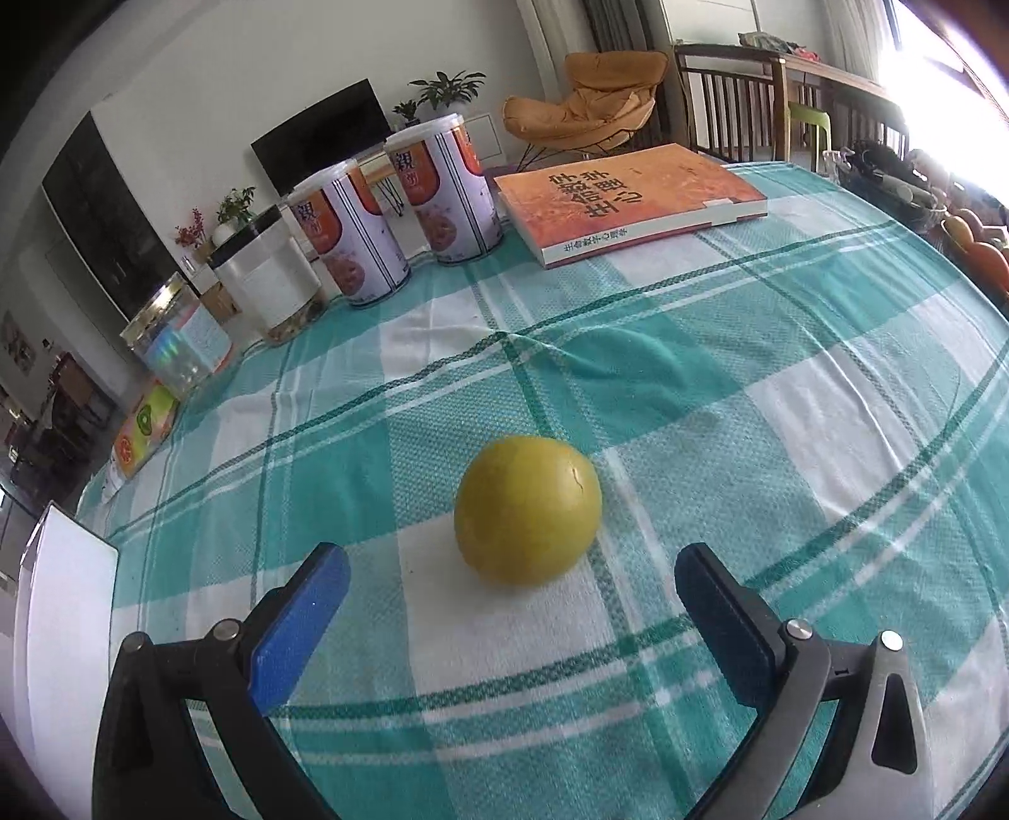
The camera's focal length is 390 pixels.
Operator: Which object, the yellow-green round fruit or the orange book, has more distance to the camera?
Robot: The orange book, by depth.
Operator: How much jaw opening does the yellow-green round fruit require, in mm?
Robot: About 48 millimetres, judging by the image.
